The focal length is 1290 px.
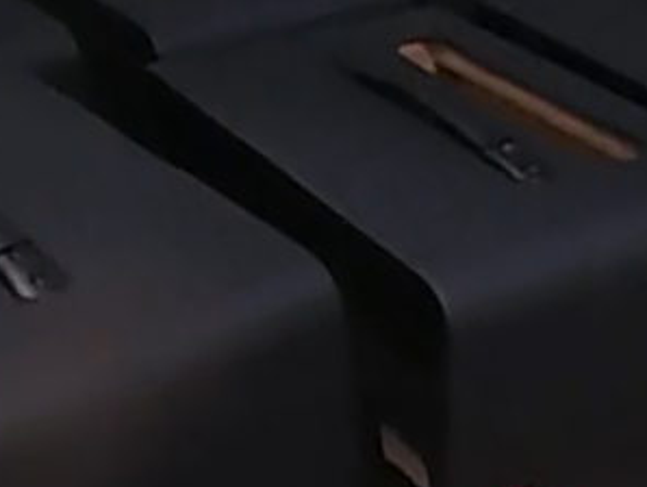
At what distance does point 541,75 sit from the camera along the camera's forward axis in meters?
1.048

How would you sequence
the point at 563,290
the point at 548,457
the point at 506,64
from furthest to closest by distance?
the point at 506,64, the point at 548,457, the point at 563,290

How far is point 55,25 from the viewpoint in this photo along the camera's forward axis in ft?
3.764

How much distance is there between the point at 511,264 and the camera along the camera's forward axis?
0.726 m

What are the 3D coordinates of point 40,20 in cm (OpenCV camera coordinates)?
(-24.3, -19.1, 116.3)

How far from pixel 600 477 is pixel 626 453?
2.4 cm

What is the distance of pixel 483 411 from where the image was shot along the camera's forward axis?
757 millimetres

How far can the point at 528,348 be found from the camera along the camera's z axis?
0.742 m

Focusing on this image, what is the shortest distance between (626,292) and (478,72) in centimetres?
36.6

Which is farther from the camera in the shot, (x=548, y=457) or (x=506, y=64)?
(x=506, y=64)

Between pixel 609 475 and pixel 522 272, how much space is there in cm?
20.4

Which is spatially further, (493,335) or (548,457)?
(548,457)

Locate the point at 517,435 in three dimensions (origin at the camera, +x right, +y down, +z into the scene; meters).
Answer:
(0.119, 0.117, 0.780)

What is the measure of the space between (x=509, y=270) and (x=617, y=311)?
0.077 meters

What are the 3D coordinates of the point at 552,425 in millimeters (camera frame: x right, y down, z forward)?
(142, 112, 787)

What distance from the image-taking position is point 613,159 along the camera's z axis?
835mm

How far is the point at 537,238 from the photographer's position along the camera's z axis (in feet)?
2.473

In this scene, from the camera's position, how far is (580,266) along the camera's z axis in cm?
74.6

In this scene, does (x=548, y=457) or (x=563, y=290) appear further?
(x=548, y=457)

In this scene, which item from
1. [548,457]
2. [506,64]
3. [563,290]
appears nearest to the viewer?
[563,290]

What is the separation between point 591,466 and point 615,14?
460 millimetres

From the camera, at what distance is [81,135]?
85.2 cm
